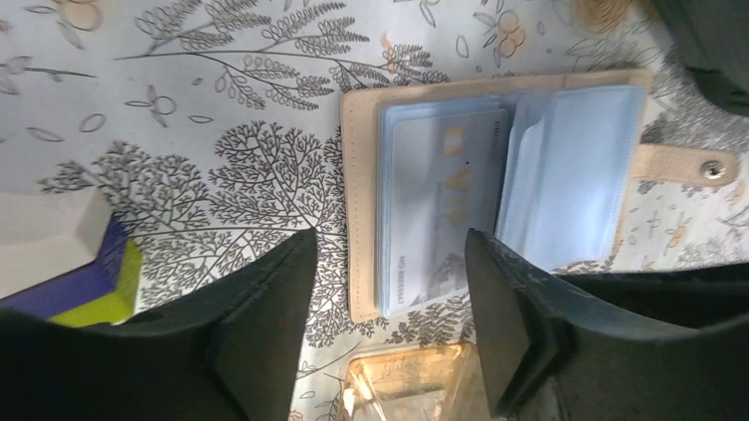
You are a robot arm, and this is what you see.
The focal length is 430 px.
Q1. left/right distance from the fingertips to the beige wallet @ (700, 167)
Give it in centimetres. Format: JSON Count right as positive.
A1. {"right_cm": 16.3}

Q2. How far ahead of the fingertips is the beige wallet @ (700, 167), measured along the gripper's pointing direction? Give it in centimetres. Format: JSON
A2. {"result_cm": 7.2}

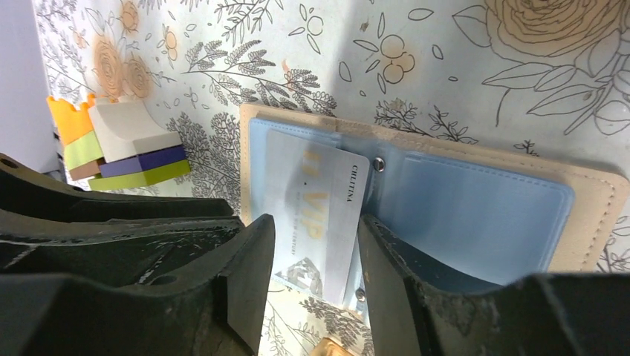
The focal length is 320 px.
Q3. left/right distance from the fingertips to the beige wallet @ (600, 187)
Give it in centimetres. Format: JSON Use signs: + is right.
A3. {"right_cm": 9.0}

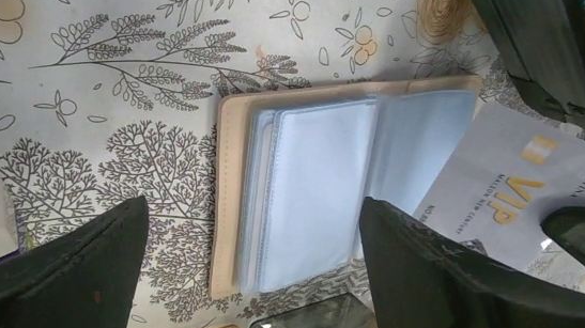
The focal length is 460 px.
Q4. left/right distance from the fingertips to the beige wallet @ (240, 105)
Give it in centimetres. Format: JSON Use signs: + is right.
A4. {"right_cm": -0.7}

